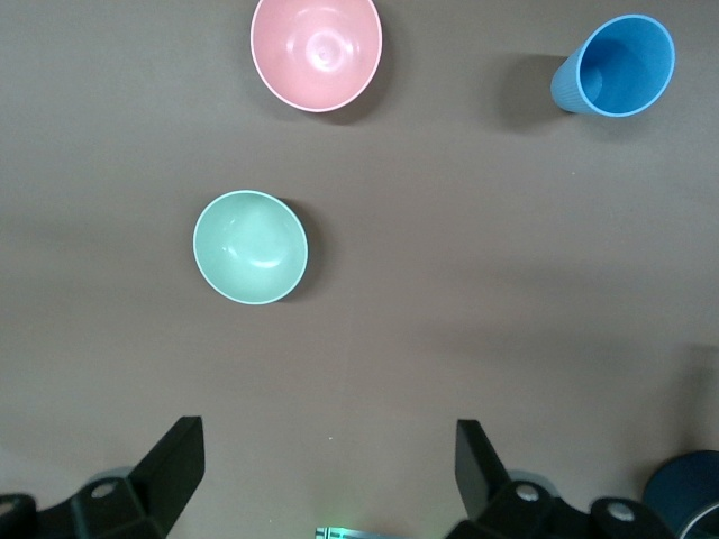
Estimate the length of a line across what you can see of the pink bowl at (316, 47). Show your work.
Actual size ≈ 13.2 cm
Edge pixels: (253, 56), (380, 56)
Size in pixels = 380 - 253 = 127 px
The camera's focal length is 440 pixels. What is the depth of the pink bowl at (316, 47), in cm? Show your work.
Distance from the camera = focal length · actual size / size in pixels = 440 · 13.2 / 127 = 45.7 cm
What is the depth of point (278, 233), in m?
0.550
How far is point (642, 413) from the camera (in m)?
0.577
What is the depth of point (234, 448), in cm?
63.9
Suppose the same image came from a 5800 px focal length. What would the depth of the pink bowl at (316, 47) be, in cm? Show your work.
Distance from the camera = focal length · actual size / size in pixels = 5800 · 13.2 / 127 = 602.8 cm
